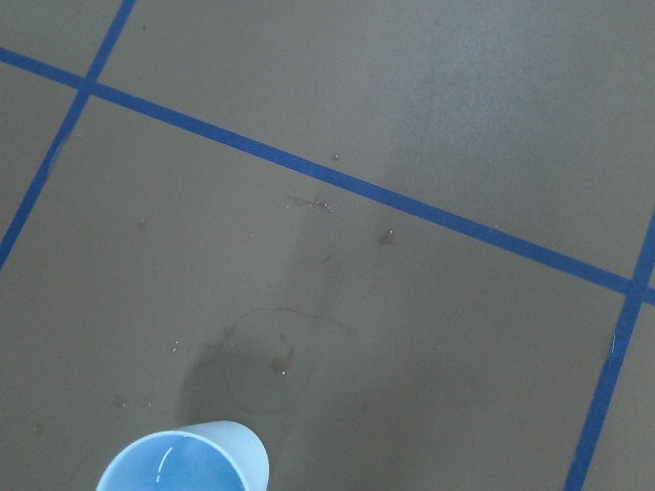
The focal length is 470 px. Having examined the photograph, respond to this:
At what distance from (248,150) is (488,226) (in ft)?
0.550

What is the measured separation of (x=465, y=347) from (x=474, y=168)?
4.55 inches

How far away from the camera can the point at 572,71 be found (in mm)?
313

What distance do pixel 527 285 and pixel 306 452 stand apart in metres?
0.172

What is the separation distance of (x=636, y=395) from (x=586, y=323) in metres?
0.049

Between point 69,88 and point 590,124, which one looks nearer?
point 590,124

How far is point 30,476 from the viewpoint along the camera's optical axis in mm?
304

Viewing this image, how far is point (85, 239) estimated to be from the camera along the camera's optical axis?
0.325 meters

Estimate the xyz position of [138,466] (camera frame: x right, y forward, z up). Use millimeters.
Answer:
(-97, 242, -115)

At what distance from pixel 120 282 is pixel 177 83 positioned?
14.6cm

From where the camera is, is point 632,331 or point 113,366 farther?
point 113,366

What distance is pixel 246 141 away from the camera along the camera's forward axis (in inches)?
12.80

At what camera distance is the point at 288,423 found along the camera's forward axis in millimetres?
295

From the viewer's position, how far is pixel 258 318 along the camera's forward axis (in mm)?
307

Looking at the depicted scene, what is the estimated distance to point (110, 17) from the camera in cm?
34.9

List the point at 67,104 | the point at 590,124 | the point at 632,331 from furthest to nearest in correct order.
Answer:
the point at 67,104
the point at 590,124
the point at 632,331

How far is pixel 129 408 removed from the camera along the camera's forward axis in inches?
12.01

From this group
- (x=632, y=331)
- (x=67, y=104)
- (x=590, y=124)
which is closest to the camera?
(x=632, y=331)

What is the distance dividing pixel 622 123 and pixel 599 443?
20.1cm

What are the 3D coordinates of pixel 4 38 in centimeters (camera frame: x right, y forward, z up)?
(-24.4, 35.4, 15.5)

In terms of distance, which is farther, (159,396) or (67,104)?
(67,104)

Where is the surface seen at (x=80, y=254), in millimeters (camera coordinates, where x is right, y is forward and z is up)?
(-170, 324, -7)

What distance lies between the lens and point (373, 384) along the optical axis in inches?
11.60
